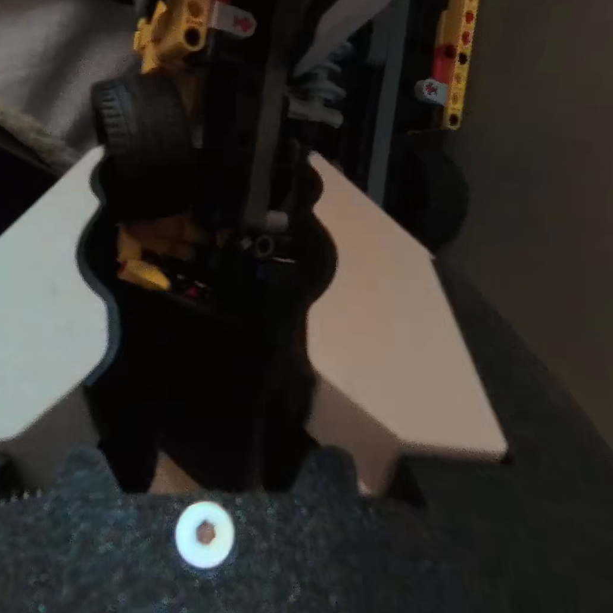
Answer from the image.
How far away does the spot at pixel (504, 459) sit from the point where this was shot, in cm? 7.2 centimetres
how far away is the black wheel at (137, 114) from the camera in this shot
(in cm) 11.1 centimetres
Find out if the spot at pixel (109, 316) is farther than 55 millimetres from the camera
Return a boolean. true
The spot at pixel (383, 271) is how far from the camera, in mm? 94 millimetres
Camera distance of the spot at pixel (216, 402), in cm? 28.5 centimetres
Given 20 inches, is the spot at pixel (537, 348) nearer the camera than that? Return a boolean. true
